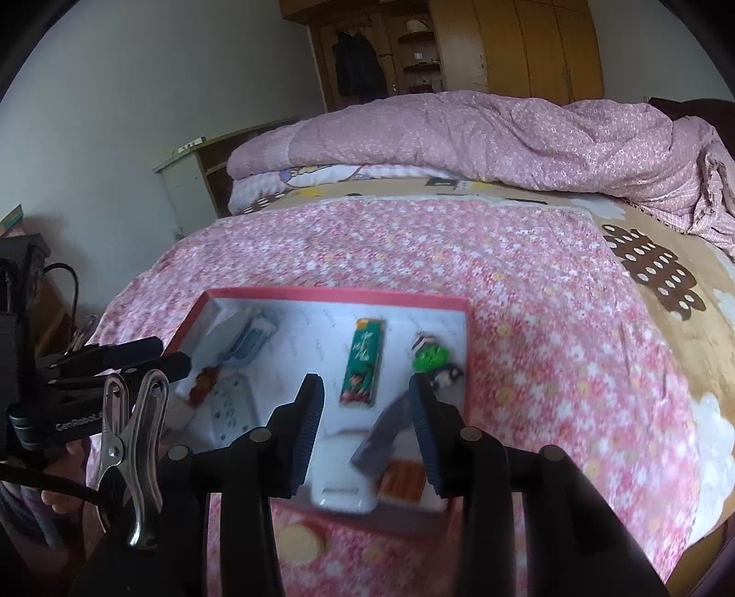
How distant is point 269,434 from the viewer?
7.7cm

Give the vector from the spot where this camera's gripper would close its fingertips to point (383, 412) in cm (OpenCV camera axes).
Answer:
(0.9, 3.3, 5.1)

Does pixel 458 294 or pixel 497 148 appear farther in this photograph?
pixel 497 148

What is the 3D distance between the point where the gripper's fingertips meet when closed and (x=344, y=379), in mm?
83

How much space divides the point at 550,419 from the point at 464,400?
0.068 m

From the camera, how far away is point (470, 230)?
1.250 feet

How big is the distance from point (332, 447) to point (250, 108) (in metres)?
2.505

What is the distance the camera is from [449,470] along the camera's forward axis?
67 mm

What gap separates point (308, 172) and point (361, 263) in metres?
0.538

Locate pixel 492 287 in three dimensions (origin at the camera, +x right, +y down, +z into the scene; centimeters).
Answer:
(12.0, -2.0, 25.3)

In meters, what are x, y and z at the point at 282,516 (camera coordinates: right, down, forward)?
(-0.060, 0.147, 0.154)

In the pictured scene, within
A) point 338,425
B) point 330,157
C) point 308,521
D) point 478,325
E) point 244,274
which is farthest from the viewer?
point 330,157

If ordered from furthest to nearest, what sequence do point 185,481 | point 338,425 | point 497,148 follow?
1. point 497,148
2. point 338,425
3. point 185,481

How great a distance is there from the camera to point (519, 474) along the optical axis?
0.063m

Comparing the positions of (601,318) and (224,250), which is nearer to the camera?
(601,318)

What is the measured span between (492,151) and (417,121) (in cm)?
20.4

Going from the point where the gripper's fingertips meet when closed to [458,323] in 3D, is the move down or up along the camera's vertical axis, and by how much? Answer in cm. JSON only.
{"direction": "up", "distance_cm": 2.4}

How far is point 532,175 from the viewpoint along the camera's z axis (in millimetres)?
477

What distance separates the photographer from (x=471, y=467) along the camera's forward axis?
0.064 m

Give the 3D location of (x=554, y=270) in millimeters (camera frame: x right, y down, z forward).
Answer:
(222, -45, 282)

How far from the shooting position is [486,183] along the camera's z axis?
1.900ft

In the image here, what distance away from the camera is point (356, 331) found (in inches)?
9.35

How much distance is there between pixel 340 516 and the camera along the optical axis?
0.137m

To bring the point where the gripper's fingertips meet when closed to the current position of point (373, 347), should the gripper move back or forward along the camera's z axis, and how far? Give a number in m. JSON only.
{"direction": "forward", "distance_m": 0.093}

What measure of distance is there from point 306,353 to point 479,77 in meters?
2.848

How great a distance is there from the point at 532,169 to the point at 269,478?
0.653 meters

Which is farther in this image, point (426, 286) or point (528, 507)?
point (426, 286)
